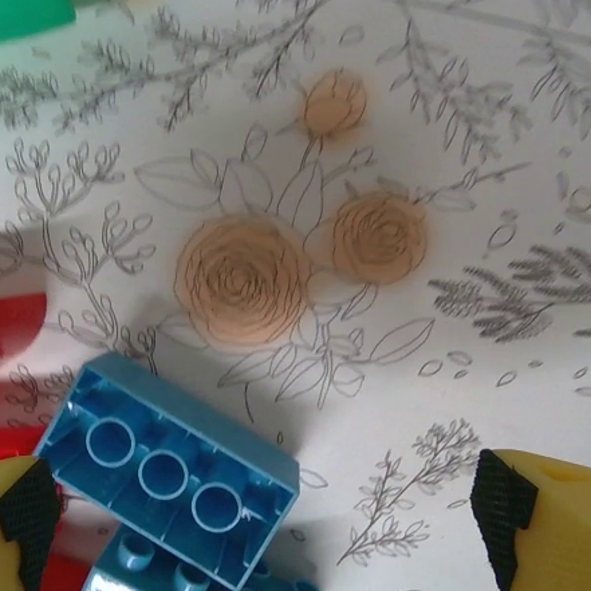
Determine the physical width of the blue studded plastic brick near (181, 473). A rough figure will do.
4 cm
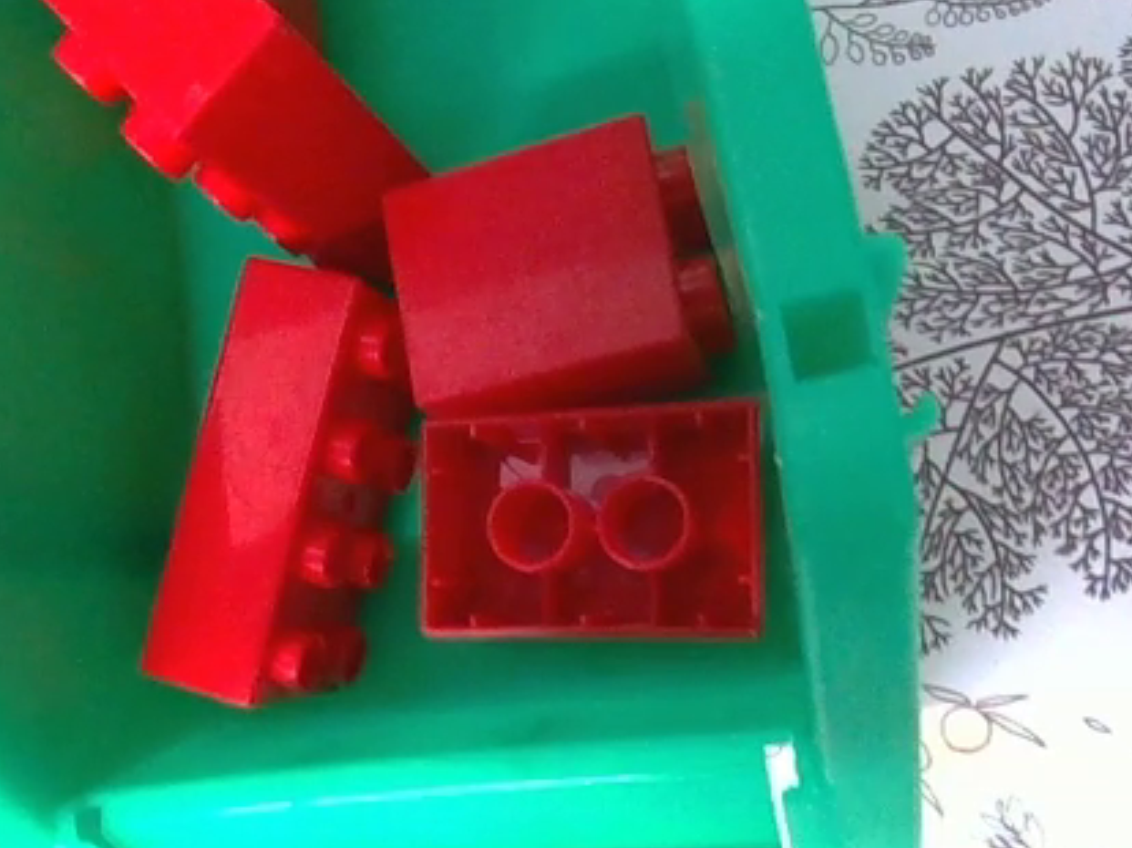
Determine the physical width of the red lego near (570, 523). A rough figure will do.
3 cm
